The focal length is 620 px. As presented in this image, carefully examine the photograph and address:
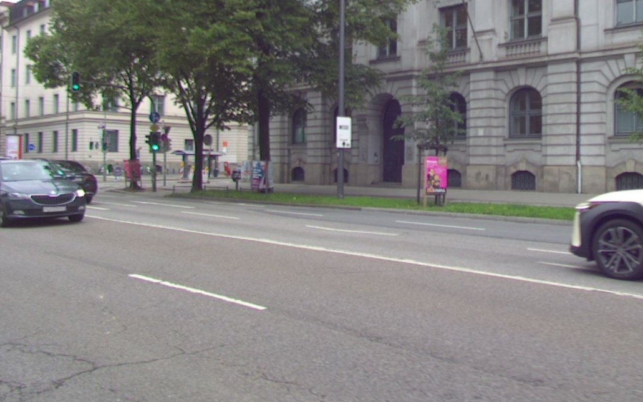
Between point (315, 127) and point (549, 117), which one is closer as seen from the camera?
point (549, 117)

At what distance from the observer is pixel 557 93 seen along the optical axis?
26026 millimetres

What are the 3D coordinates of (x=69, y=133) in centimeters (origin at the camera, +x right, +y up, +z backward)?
(-2633, 711, -7111)

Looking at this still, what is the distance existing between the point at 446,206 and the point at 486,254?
36.8ft

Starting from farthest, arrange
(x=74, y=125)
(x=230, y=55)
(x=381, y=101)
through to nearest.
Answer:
(x=74, y=125) → (x=381, y=101) → (x=230, y=55)

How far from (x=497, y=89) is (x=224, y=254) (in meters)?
21.3

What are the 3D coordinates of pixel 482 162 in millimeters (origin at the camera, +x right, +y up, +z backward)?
(7768, 1743, -29211)

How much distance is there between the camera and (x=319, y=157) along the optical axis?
127 feet

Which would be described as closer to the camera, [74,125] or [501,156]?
[501,156]

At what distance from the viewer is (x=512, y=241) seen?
13278 mm

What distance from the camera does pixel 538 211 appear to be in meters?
21.3

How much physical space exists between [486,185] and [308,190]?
44.4 feet

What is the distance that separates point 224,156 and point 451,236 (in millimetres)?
54205

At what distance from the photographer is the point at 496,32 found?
28675 mm

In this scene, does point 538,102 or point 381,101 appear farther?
point 381,101

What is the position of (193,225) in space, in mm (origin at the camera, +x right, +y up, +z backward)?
(-3453, -616, -18082)

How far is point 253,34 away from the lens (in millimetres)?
23746

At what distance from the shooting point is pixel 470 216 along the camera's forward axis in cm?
1879

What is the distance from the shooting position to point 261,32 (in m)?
24.6

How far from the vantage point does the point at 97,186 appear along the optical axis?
21757 millimetres

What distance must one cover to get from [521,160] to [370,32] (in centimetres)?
939

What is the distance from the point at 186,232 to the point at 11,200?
153 inches

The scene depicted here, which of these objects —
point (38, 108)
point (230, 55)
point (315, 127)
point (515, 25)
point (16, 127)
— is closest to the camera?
point (230, 55)
